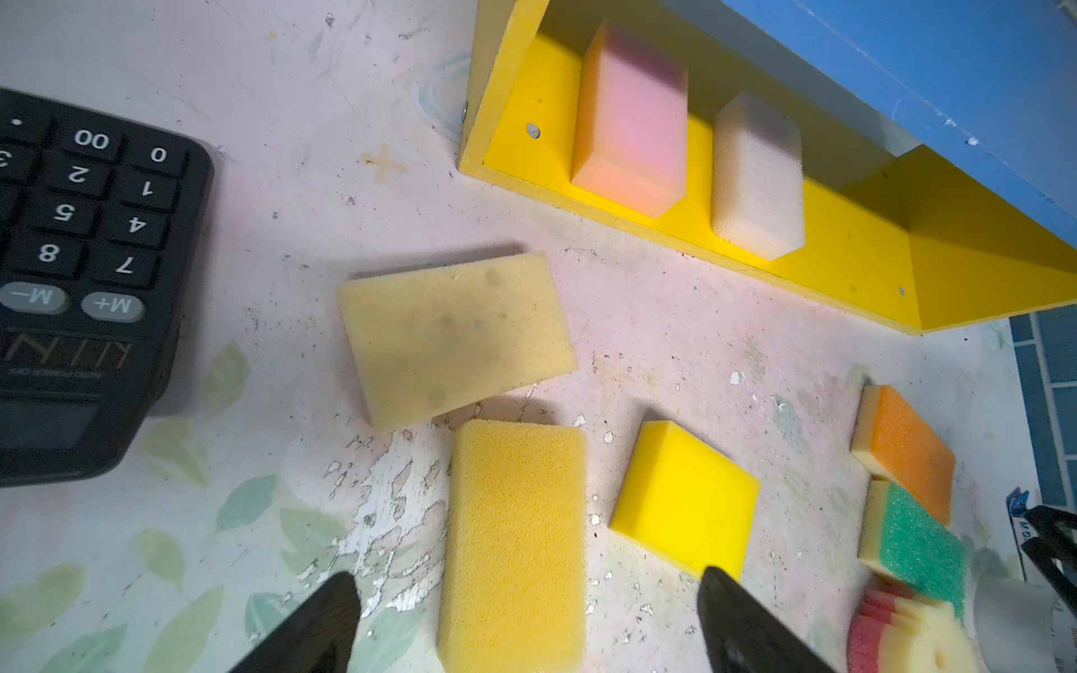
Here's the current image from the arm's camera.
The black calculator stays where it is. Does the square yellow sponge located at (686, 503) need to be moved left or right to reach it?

left

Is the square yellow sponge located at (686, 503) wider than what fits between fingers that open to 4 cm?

Yes.

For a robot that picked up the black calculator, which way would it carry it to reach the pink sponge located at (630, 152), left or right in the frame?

right

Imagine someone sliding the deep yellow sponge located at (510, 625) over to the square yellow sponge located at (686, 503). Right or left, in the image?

right

